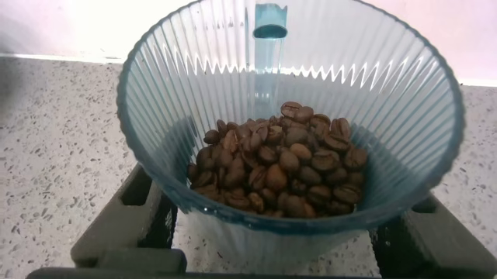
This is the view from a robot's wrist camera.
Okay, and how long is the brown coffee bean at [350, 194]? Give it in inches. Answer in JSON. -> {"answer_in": 0.5}
